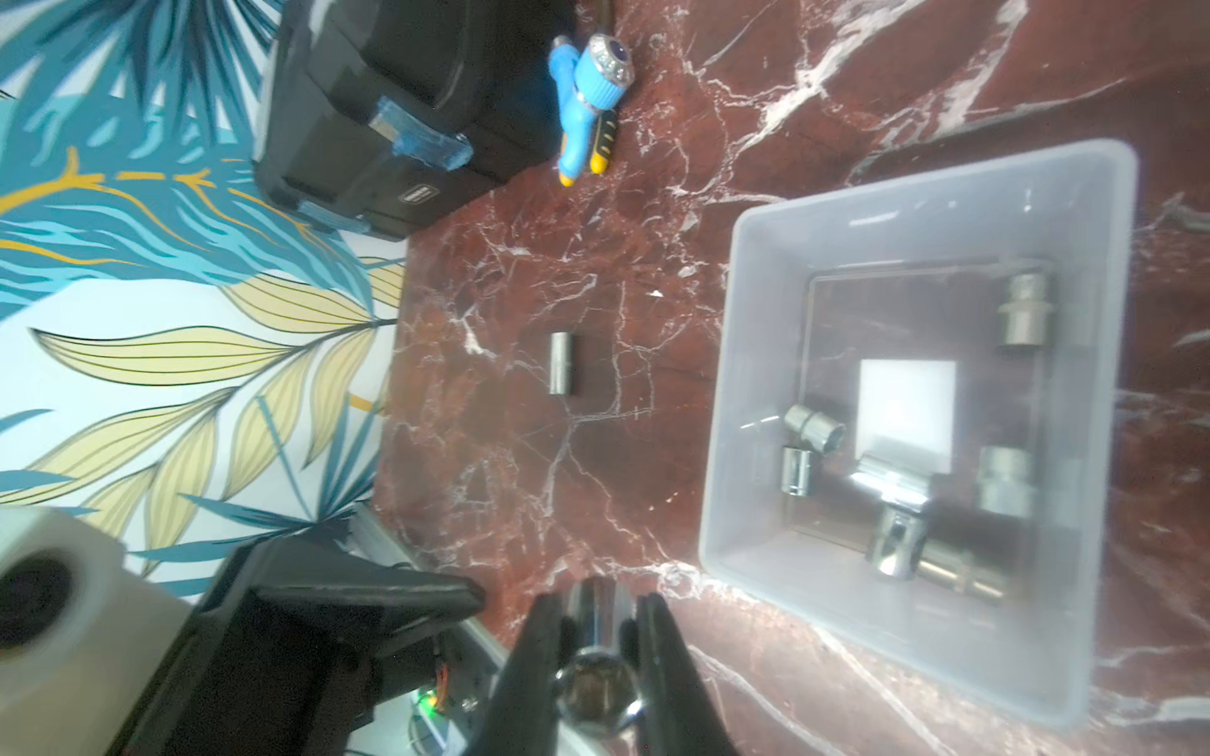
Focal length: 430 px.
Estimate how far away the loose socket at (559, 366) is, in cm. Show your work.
Real span ≈ 4.7 cm
Edge pixels: (559, 394), (561, 332)
Span in the image = √((561 - 559)² + (394 - 332)²) = 62 px
Depth = focal length · real span / span in the image = 430 · 4.7 / 62 = 32.6 cm
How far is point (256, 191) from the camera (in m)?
0.55
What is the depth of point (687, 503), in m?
0.27
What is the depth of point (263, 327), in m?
0.57
